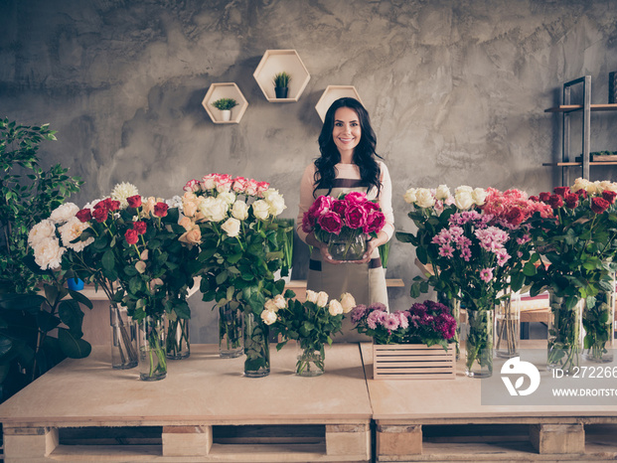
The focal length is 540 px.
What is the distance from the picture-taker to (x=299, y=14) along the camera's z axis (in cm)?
412

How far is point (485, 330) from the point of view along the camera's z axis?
152 cm

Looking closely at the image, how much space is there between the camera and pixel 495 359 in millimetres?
1593

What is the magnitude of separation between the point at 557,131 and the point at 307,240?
283 centimetres

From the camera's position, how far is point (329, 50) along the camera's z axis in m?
4.13

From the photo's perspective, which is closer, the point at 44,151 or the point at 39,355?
the point at 39,355

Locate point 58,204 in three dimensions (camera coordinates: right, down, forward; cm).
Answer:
(-154, -17, 335)

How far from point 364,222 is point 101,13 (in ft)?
11.8

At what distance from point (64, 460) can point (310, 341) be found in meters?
0.68

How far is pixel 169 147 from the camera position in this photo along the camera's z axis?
4.29m

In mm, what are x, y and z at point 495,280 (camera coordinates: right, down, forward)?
(534, 141, 1514)

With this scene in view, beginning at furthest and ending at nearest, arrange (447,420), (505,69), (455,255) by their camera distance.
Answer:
(505,69), (455,255), (447,420)

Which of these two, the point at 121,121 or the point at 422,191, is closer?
the point at 422,191

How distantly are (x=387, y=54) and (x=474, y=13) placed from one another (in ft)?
2.37

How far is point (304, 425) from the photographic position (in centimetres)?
149

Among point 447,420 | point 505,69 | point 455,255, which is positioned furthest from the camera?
point 505,69

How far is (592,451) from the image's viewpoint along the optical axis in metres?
1.30

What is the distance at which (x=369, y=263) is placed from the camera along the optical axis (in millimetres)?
2434

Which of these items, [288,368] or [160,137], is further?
[160,137]

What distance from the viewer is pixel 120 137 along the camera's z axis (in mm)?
4291

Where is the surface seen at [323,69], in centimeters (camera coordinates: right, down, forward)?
(12, -126, 414)

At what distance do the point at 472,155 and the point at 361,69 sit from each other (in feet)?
3.59

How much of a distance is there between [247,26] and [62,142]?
5.70 feet
